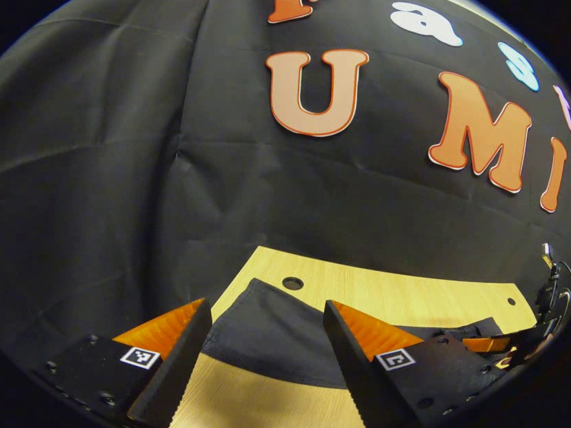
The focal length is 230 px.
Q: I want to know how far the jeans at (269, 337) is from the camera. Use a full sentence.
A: From where the picture was taken, the jeans at (269, 337) is about 35 centimeters away.
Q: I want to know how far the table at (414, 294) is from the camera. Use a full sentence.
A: From where the picture was taken, the table at (414, 294) is about 51 centimeters away.
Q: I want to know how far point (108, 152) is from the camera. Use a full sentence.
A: From where the picture was taken, point (108, 152) is about 40 centimeters away.
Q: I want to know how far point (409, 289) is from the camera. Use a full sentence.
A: From where the picture was taken, point (409, 289) is about 53 centimeters away.
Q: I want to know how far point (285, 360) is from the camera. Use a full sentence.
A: From where the picture was taken, point (285, 360) is about 30 centimeters away.
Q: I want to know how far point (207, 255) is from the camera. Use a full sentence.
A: From where the picture was taken, point (207, 255) is about 73 centimeters away.
